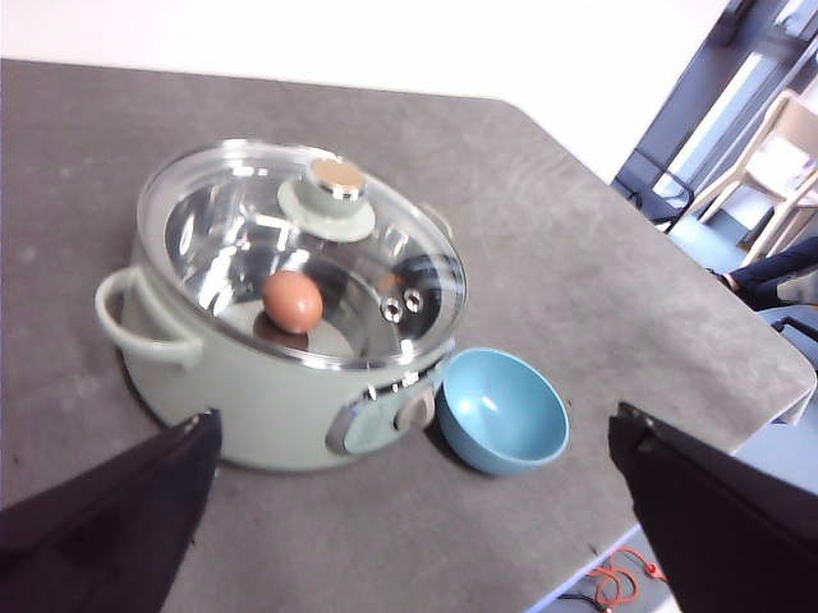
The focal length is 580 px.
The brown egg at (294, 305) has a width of 44 mm.
